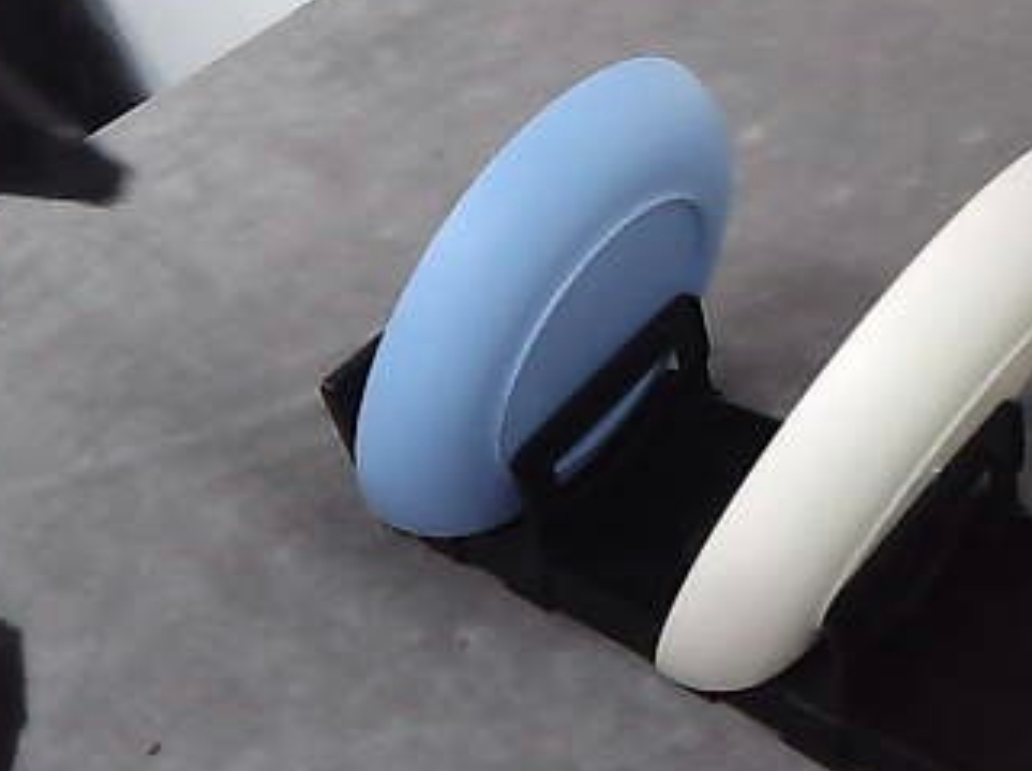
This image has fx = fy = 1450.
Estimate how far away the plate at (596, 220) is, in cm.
51.7
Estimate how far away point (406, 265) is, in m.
0.77
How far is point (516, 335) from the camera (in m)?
0.47
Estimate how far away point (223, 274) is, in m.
0.81
